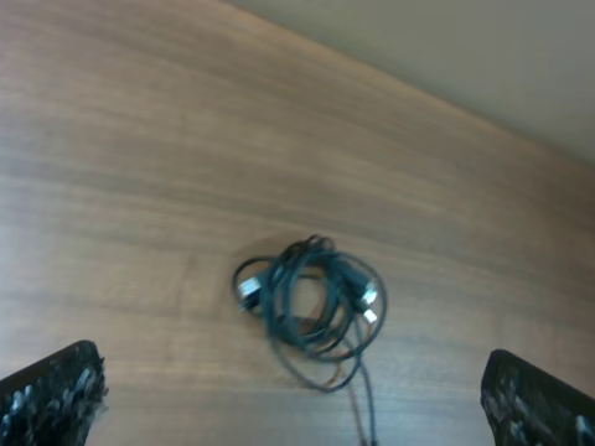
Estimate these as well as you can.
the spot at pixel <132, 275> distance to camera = 308 mm
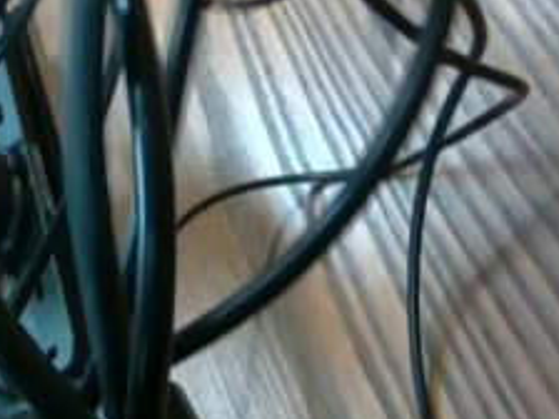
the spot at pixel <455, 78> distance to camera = 274 mm
